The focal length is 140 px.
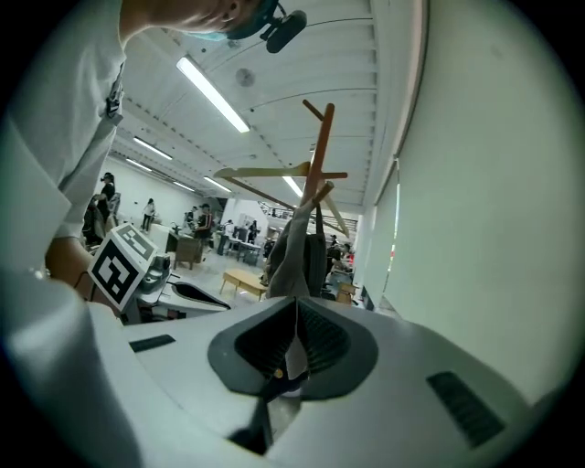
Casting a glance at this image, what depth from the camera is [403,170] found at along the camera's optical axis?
1.21m

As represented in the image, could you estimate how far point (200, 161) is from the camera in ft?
11.04

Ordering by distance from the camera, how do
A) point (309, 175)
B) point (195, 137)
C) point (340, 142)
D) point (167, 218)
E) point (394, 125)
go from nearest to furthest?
1. point (309, 175)
2. point (394, 125)
3. point (340, 142)
4. point (195, 137)
5. point (167, 218)

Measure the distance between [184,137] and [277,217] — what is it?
3600 mm

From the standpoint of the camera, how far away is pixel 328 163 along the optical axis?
254.3cm

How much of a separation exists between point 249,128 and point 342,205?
10.922 feet

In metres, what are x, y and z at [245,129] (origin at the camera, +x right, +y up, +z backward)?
(-0.672, 1.348, -1.550)

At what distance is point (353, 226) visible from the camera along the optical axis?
14.003 ft

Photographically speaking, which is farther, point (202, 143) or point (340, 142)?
point (202, 143)

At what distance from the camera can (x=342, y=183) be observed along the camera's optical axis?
123.09 inches

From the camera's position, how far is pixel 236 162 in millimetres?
3301

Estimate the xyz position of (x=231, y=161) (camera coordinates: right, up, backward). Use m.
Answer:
(-1.715, 1.842, -3.291)

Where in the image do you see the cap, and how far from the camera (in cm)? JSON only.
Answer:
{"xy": [297, 252], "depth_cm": 19.9}

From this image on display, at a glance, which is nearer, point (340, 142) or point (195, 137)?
point (340, 142)

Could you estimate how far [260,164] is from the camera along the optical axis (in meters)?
3.20

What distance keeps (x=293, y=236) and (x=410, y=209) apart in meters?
1.27

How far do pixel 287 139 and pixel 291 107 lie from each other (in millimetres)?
679

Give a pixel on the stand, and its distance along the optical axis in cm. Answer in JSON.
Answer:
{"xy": [320, 154], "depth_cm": 34.8}

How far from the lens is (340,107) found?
51.73 inches
